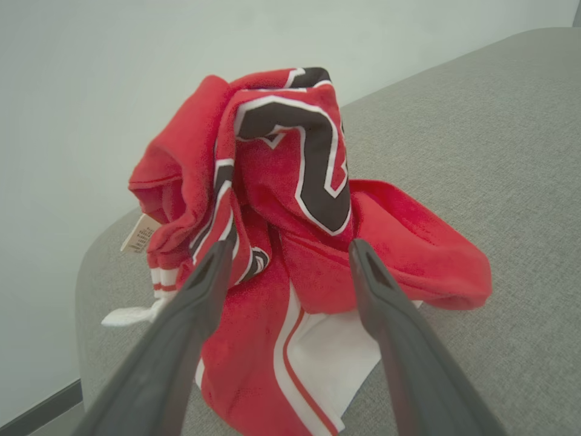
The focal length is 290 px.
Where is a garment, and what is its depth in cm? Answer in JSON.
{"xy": [241, 179], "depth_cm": 12.6}
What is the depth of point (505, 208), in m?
0.199
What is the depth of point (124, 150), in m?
0.375
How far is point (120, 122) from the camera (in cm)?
35.5
